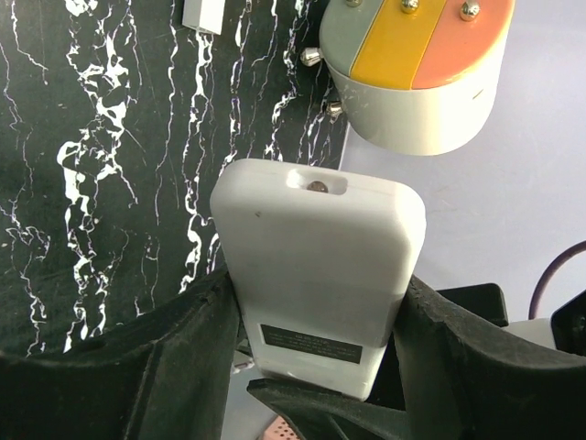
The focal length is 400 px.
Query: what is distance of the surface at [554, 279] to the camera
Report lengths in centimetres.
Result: about 66.8cm
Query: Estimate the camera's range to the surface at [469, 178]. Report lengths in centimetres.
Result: about 72.4cm
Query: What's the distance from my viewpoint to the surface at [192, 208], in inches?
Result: about 18.3in
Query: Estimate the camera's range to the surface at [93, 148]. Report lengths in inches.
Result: about 13.5in
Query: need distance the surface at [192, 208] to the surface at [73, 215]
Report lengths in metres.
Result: about 0.139m
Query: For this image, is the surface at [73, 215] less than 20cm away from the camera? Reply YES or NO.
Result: NO
